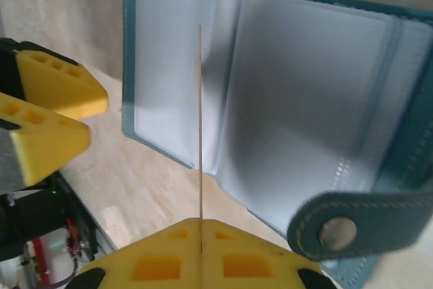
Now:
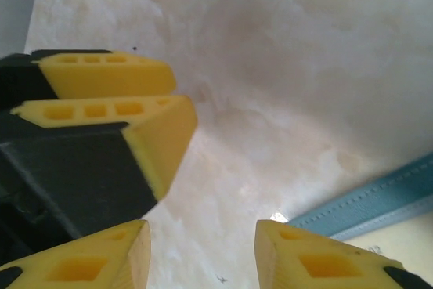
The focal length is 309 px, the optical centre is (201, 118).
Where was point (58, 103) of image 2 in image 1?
moved
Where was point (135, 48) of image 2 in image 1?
out of view
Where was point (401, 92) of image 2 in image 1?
out of view
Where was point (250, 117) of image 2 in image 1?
out of view
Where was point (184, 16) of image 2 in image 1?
out of view
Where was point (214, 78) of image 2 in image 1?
out of view
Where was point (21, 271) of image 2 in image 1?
on the gripper
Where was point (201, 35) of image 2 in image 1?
out of view
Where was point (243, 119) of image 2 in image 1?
out of view
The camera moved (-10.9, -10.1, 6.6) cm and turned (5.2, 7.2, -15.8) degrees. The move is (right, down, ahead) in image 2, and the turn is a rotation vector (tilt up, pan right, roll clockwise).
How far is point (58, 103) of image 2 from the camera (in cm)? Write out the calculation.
In image 1: it moved, so can't triangulate
Depth by eye ≈ 10.9 cm
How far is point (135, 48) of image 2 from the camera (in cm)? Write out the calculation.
In image 1: out of view, so can't triangulate
Depth by eye ≈ 25.0 cm
